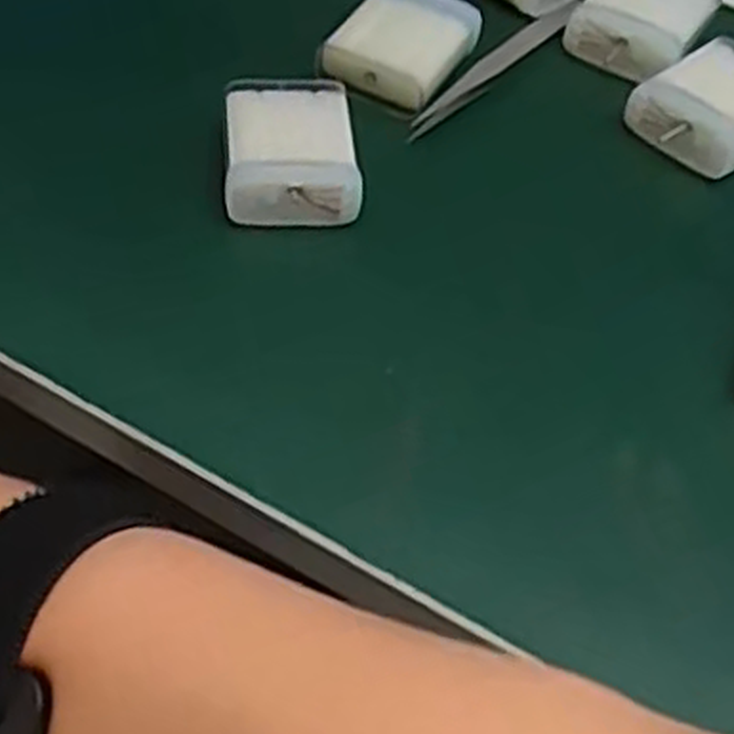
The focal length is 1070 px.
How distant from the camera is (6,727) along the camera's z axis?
170 millimetres

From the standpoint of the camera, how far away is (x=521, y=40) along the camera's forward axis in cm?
39.7

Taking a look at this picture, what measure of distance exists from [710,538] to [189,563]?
16.3 cm

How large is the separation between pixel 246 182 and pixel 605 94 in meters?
0.15

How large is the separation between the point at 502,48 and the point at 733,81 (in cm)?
8.0

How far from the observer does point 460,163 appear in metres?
0.40

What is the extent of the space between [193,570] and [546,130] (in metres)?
0.26

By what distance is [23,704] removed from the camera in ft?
0.56

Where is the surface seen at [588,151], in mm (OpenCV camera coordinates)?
(79, -78, 386)

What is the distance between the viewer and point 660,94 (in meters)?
0.37

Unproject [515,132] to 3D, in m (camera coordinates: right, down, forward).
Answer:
(0.055, -0.088, 0.398)

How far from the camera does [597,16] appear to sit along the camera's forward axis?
1.299ft

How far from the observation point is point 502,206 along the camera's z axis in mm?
388

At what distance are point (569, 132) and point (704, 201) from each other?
0.06 m

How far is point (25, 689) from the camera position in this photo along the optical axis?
6.72 inches

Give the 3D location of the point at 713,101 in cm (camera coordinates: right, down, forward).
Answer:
(11.8, -9.1, 37.0)

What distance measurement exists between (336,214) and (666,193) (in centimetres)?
11.9

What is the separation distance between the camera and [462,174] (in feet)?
1.31
